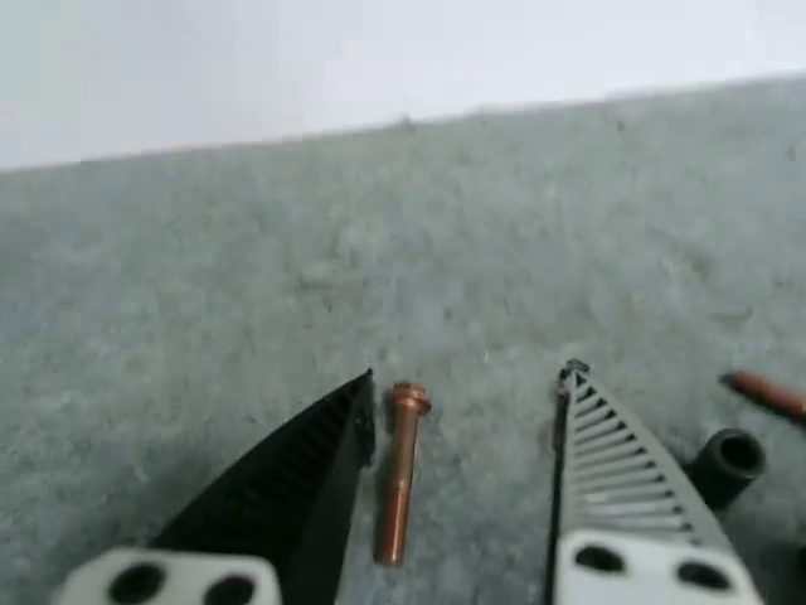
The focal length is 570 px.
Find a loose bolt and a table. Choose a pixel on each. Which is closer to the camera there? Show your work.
Loose bolt: at (399, 473), depth: about 21.9 cm
Table: at (504, 252), depth: about 31.5 cm
Depths: 21.9 < 31.5
Closer to the camera: loose bolt
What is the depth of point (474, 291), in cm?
29.7
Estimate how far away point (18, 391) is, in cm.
28.9
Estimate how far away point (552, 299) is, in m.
0.287
